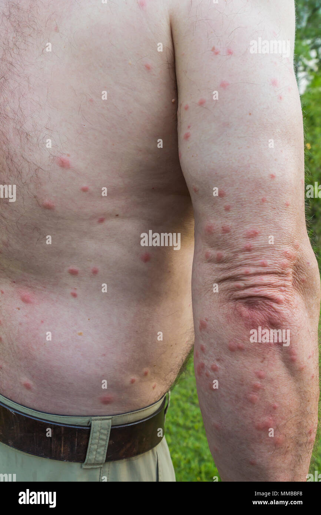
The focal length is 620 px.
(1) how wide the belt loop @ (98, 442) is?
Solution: Somewhere near 0.023 metres.
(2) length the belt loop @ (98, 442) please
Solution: close to 0.063 metres
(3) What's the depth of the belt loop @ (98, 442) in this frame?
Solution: That's 0.736 metres.
